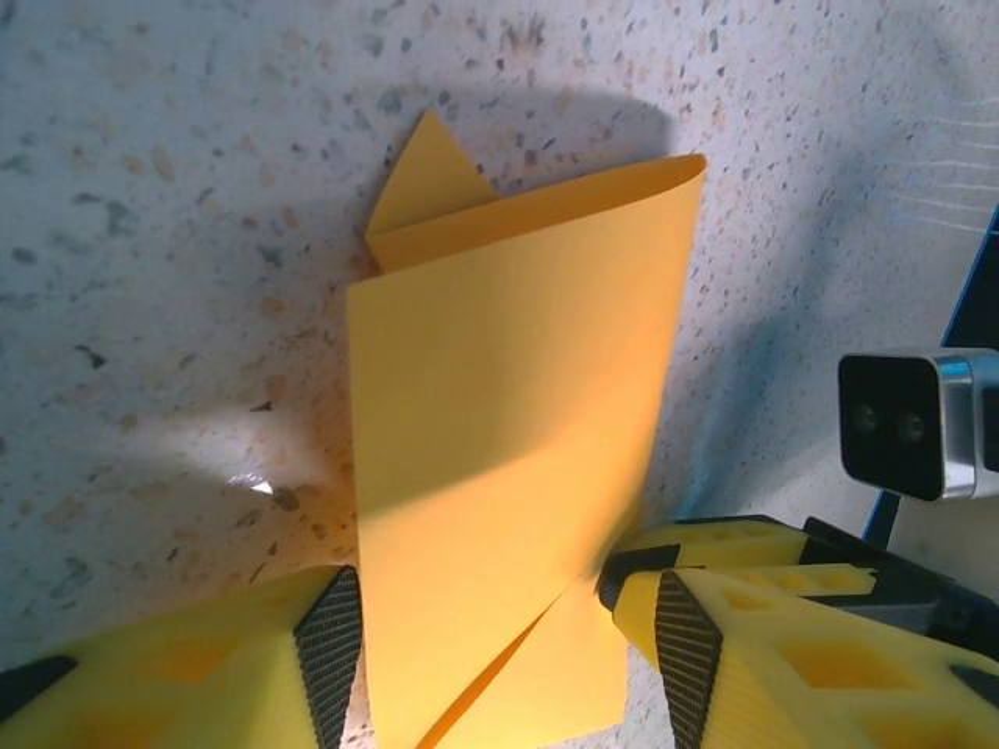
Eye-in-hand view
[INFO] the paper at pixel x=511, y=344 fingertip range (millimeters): 40
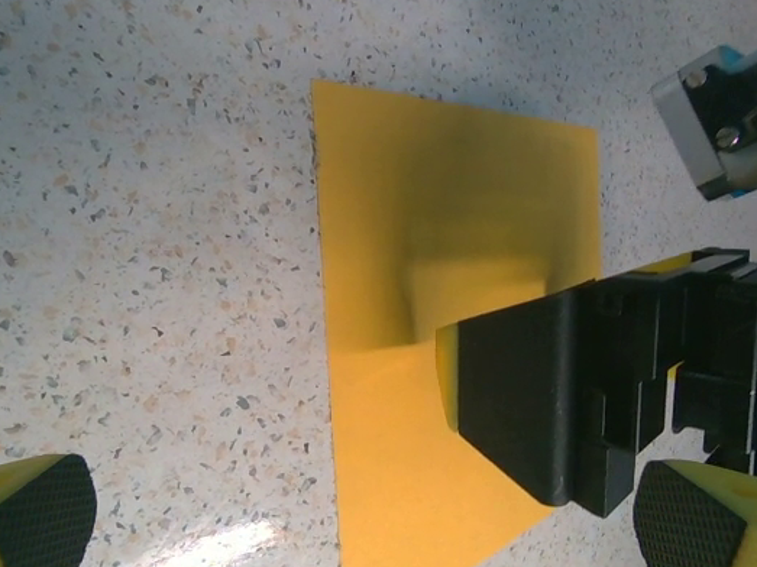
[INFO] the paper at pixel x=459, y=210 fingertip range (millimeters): 158
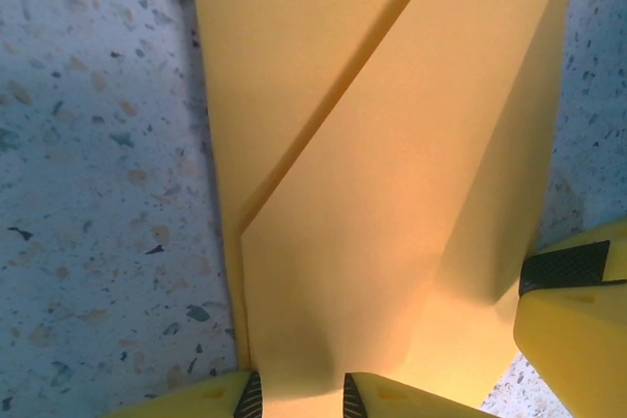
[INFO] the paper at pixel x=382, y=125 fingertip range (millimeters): 63
